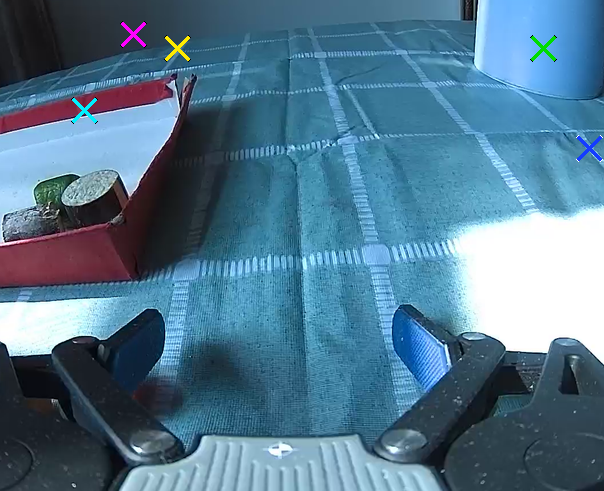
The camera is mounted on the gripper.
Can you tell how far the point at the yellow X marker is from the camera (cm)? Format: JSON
{"value_cm": 52.6}

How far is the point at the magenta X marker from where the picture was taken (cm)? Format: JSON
{"value_cm": 106.0}

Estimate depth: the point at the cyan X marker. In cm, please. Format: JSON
{"value_cm": 31.2}

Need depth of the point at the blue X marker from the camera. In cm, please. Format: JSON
{"value_cm": 24.9}

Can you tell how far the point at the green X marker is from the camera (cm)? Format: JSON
{"value_cm": 30.9}

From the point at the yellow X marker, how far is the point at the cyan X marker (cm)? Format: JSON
{"value_cm": 26.6}

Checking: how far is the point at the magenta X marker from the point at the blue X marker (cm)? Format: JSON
{"value_cm": 119.5}

